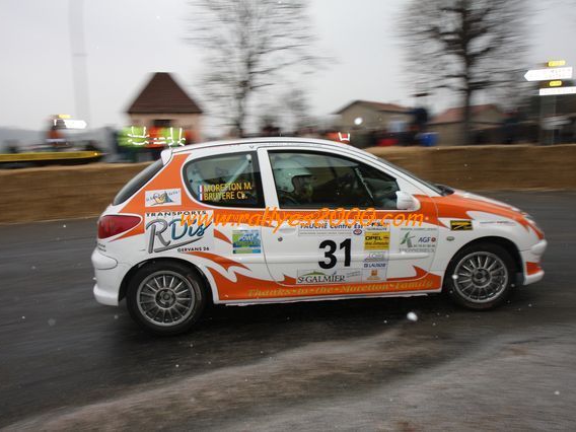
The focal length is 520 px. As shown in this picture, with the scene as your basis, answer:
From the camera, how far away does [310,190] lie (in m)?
4.66

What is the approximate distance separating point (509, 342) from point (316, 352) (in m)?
1.55

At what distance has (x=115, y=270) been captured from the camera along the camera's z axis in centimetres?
459

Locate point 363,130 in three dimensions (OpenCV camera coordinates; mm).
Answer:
(2560, -2902, 17662)

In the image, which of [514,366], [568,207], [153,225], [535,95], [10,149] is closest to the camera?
[514,366]

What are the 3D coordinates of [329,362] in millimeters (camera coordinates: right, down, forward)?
(313, 1115, 3974)

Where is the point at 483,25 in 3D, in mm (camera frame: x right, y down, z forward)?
(8098, -7887, 21512)

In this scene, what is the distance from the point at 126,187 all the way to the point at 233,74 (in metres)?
17.0

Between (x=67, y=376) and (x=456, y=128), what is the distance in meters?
21.4

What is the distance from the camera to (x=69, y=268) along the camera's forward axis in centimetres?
745

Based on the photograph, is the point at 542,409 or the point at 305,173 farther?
the point at 305,173

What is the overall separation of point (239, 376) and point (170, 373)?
1.82 ft

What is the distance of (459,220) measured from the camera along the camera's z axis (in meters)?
4.67

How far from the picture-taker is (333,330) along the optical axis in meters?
4.62

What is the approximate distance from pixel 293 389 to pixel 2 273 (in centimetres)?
563

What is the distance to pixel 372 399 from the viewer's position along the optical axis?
340cm

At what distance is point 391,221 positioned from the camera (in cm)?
464

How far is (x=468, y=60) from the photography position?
848 inches

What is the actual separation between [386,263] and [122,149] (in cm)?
1411

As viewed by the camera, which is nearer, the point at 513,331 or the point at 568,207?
the point at 513,331

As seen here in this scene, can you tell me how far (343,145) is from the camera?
488 centimetres

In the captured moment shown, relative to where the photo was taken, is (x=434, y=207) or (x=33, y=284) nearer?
(x=434, y=207)

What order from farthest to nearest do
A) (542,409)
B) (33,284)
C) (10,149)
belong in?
(10,149) → (33,284) → (542,409)
